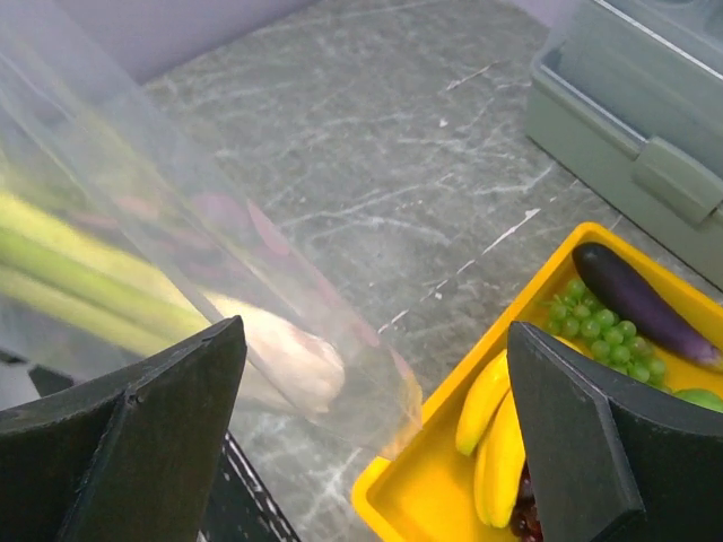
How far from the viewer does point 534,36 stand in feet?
2.427

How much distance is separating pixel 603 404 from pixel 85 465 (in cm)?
8.2

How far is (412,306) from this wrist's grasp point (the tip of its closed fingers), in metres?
0.391

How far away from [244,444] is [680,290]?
45.4 centimetres

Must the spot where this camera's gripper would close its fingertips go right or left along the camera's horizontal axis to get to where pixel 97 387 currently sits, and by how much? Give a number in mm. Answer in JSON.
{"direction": "left", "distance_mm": 54}

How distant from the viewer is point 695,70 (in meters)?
0.424

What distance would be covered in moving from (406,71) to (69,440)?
2.363ft

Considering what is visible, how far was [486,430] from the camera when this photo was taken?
1.412 feet

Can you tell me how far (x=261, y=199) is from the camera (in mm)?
611

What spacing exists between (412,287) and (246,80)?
0.400m

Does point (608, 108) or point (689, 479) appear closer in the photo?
point (689, 479)

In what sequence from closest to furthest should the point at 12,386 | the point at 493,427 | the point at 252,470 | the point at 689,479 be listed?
the point at 689,479 < the point at 493,427 < the point at 252,470 < the point at 12,386

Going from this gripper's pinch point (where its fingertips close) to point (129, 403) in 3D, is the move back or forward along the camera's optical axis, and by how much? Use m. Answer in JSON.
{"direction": "back", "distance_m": 0.062}

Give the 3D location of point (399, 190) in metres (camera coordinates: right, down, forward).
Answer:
(0.048, -0.101, 0.610)

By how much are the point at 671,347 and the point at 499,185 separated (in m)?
0.268

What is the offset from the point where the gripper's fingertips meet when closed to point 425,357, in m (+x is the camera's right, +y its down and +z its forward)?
(0.063, 0.072, 0.359)

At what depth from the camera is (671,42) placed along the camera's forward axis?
0.431 m

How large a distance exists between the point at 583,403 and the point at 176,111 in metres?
0.711

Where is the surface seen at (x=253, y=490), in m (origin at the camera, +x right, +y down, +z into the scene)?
(-0.098, 0.201, 0.456)

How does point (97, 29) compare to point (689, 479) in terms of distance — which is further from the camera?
point (97, 29)

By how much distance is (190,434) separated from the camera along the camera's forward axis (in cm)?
11.2

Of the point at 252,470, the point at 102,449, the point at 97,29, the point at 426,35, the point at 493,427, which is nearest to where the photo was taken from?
the point at 102,449

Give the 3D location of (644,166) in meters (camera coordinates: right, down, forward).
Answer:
(0.294, -0.109, 0.487)

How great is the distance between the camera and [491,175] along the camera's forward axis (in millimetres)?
616

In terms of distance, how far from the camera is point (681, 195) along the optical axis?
0.472 meters

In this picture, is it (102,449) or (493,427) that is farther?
(493,427)

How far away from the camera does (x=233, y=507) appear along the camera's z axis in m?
0.449
